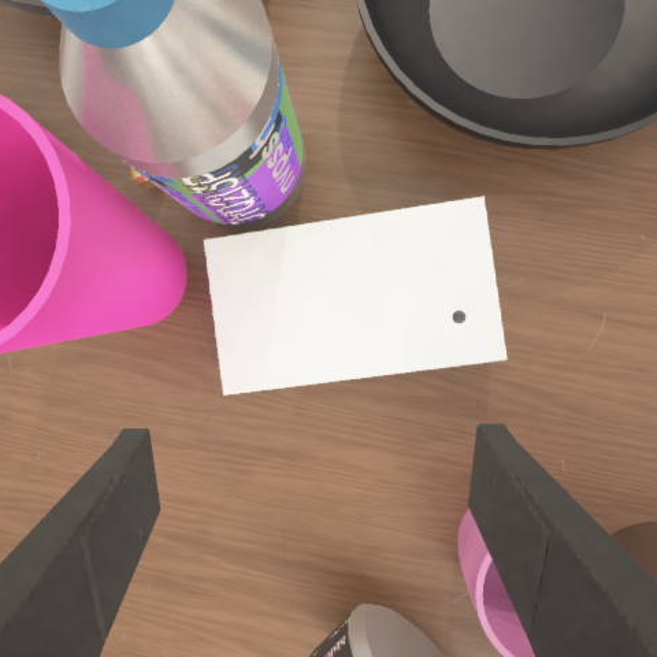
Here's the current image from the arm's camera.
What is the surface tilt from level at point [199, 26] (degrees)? 55
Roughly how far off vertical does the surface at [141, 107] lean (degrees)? 35
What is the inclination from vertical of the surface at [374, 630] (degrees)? 0
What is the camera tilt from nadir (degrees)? 3
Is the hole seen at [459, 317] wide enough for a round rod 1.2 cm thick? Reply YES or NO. NO.
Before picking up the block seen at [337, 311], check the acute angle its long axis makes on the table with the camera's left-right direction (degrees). 8
